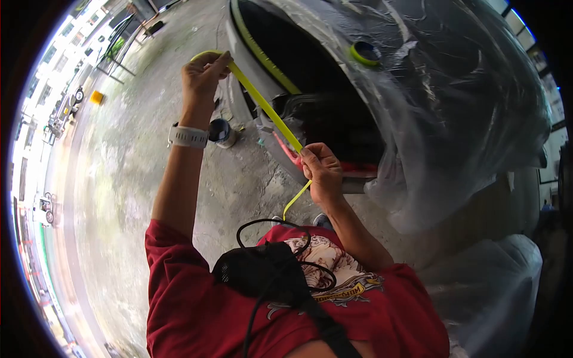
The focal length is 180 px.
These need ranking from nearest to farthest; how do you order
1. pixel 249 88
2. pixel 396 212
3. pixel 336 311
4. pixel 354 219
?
pixel 336 311 < pixel 249 88 < pixel 354 219 < pixel 396 212

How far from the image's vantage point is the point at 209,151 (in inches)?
60.88

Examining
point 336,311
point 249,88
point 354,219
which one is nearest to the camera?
point 336,311

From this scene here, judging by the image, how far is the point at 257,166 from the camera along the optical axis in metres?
1.507

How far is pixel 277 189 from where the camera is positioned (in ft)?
4.882

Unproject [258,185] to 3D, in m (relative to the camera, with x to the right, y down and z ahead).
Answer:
(-0.279, -0.003, 1.498)

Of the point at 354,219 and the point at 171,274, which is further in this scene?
the point at 354,219

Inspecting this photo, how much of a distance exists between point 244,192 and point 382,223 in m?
1.229

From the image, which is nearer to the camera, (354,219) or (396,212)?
(354,219)

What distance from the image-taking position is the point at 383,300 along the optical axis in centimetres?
21.2

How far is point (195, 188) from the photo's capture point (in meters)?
0.303

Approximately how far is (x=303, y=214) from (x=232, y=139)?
33.83 inches

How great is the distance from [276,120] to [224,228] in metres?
1.346

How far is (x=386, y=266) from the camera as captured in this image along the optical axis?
1.152 feet

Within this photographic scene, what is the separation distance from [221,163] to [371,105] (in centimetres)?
139.7

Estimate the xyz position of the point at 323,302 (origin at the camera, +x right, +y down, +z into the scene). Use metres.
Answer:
(0.046, 0.170, 0.226)

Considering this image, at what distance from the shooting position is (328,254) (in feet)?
1.135

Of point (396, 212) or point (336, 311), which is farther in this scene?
point (396, 212)

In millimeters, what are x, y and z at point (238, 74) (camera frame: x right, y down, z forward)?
(-92, -192, 265)

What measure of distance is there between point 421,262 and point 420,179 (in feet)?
3.525

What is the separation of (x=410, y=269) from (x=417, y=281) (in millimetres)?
35

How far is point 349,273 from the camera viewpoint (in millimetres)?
301

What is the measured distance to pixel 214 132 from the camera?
1.343 m
